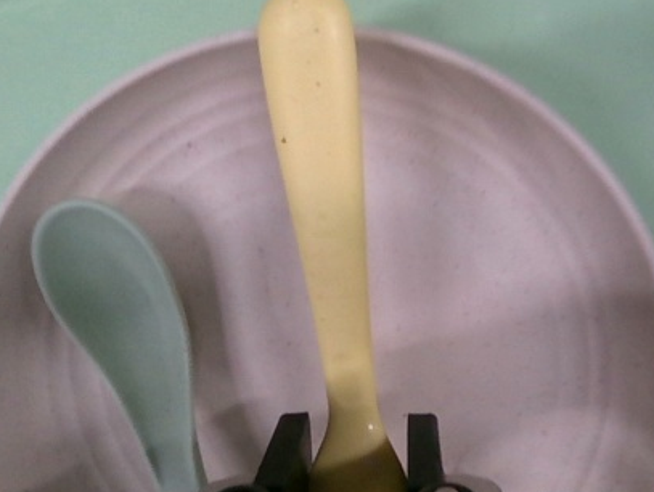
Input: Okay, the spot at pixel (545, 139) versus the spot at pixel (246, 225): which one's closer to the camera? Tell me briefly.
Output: Looks like the spot at pixel (545, 139).
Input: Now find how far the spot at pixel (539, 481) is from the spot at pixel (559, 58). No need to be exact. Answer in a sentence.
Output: They're about 13 centimetres apart.
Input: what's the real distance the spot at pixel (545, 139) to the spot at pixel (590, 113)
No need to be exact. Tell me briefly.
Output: About 3 centimetres.
